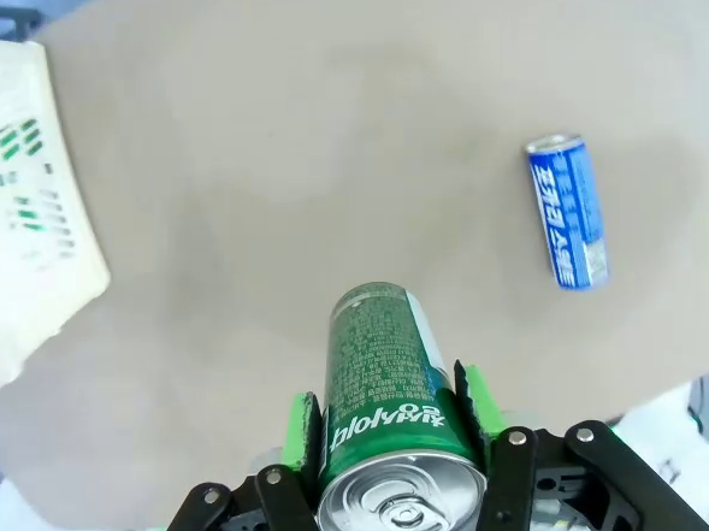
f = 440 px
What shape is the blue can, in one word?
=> Cylindrical
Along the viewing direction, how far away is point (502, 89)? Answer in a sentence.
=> I'd estimate 13.3 inches.
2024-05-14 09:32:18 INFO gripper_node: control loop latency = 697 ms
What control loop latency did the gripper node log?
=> The gripper node logged a control loop latency of 697 ms.
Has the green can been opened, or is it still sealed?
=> Still sealed
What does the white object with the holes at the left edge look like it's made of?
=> It looks like it's made of plastic.
